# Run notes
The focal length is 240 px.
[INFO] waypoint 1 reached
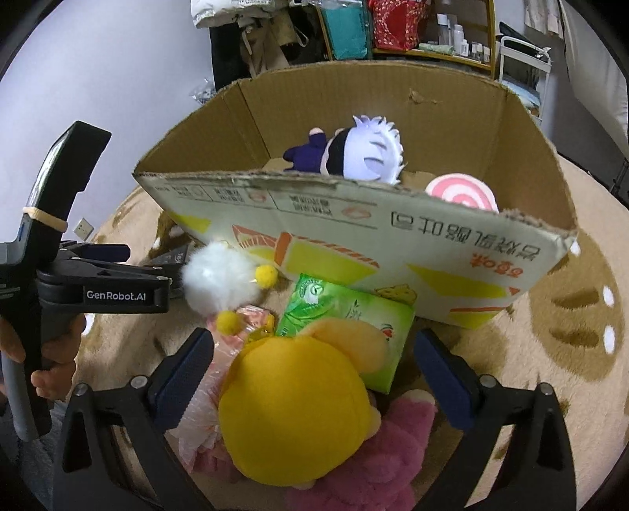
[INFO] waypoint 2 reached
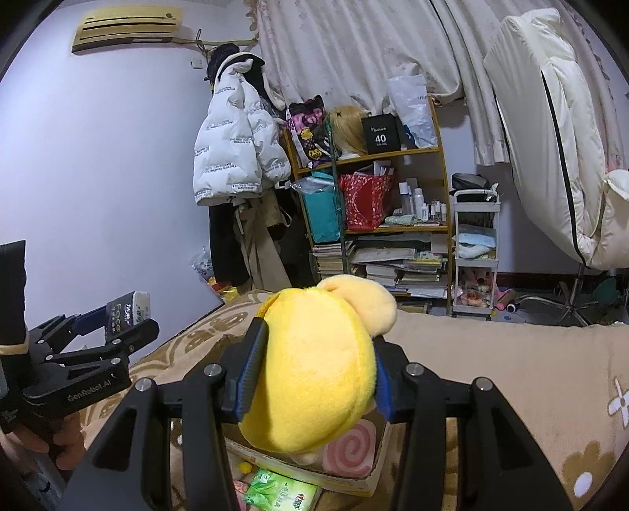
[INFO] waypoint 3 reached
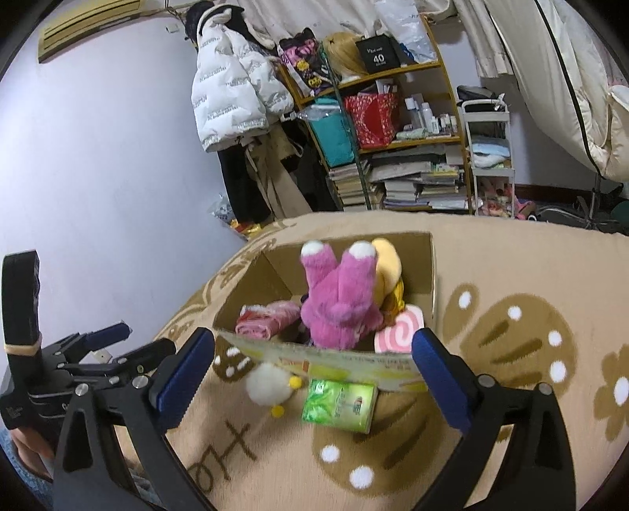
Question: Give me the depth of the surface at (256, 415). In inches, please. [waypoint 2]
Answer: Approximately 3.3 inches

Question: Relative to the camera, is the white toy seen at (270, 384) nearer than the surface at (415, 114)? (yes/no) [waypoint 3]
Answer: Yes

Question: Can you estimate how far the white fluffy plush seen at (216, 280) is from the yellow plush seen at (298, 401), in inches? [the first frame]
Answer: Approximately 3.9 inches

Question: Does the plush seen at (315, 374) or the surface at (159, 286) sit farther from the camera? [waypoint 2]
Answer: The surface at (159, 286)

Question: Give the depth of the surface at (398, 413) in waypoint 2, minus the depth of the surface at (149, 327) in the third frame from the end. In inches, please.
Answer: -5.3 inches

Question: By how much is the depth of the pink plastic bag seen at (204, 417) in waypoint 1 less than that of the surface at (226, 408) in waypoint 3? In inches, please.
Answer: 6.8 inches

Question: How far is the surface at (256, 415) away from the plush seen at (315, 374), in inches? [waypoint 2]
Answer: Approximately 1.3 inches

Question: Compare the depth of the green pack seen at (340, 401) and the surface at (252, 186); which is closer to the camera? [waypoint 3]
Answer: The green pack seen at (340, 401)

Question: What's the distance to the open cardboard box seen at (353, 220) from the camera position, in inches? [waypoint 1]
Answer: Approximately 3.5 inches

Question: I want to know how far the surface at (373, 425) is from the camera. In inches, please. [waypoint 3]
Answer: Approximately 8.5 inches

